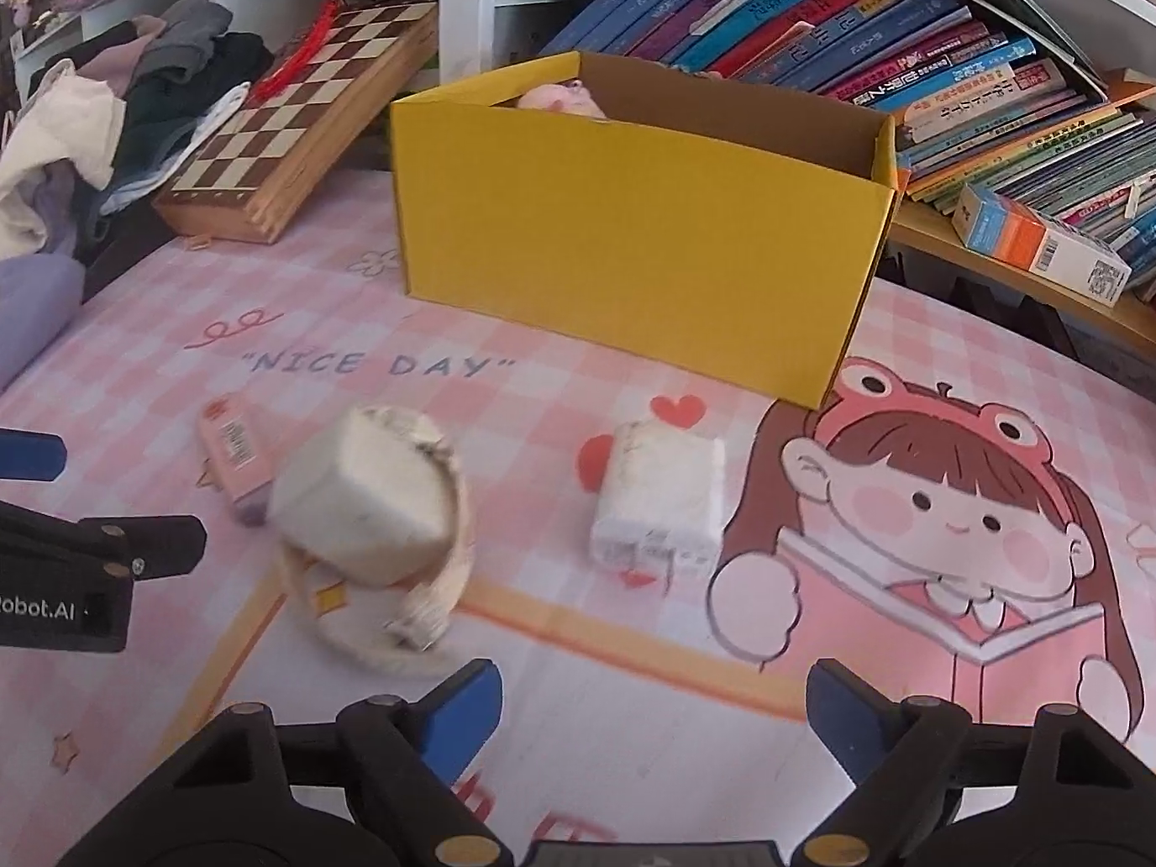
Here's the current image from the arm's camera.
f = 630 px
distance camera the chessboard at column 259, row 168 approximately 33.6 centimetres
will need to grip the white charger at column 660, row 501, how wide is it approximately 4.3 centimetres
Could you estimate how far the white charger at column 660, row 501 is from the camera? approximately 21.3 centimetres
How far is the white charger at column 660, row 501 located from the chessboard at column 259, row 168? approximately 40.2 centimetres
